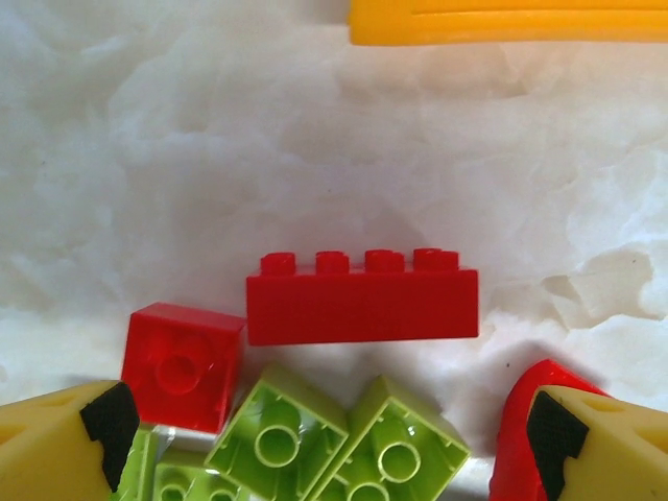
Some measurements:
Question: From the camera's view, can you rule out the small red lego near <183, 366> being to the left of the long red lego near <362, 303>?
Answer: no

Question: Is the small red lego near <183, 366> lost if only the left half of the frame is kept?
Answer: no

